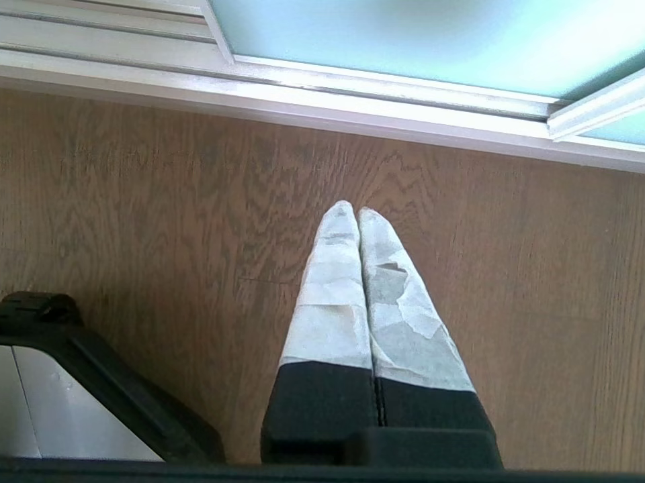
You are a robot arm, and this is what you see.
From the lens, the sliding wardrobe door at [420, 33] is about 42 centimetres away.
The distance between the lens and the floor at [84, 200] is 59 centimetres.
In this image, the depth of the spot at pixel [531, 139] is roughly 56 centimetres.
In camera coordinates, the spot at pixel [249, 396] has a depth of 61 centimetres.
